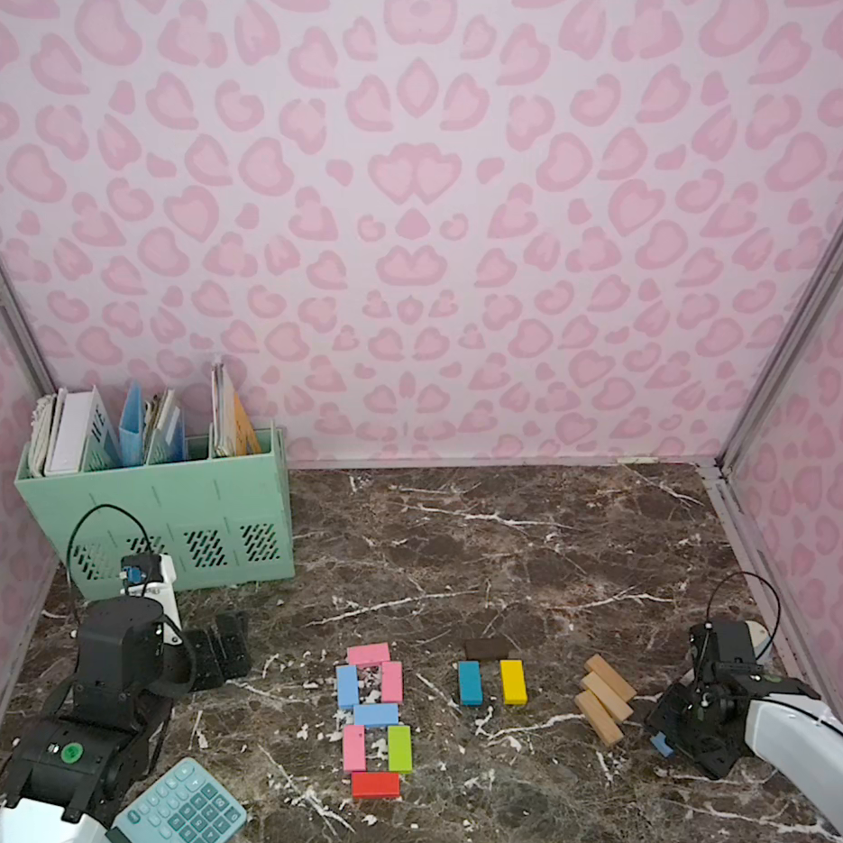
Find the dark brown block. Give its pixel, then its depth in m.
(477, 647), 0.993 m
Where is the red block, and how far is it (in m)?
(370, 784), 0.867 m
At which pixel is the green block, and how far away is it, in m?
(399, 739), 0.903 m
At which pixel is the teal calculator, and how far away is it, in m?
(177, 826), 0.820 m
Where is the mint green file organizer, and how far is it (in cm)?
(224, 518), 95.4 cm
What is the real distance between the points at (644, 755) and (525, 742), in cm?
15.6
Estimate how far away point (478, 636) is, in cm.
101.2
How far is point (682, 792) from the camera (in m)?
0.865
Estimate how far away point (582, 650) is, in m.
0.996
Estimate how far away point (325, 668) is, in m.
0.980
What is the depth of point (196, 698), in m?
0.952
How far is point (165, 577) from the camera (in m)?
0.666
